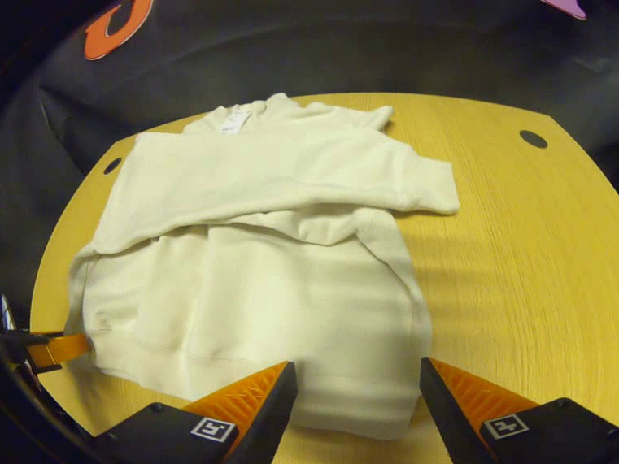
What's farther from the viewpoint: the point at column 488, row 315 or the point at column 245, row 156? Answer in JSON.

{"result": "point at column 245, row 156"}

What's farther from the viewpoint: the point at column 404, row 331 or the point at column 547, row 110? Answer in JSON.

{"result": "point at column 547, row 110"}

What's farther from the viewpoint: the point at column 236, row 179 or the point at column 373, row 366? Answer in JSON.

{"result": "point at column 236, row 179"}

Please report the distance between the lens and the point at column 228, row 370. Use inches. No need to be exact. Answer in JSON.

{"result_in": 6}

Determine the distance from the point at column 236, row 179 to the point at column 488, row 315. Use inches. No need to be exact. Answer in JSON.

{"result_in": 12}

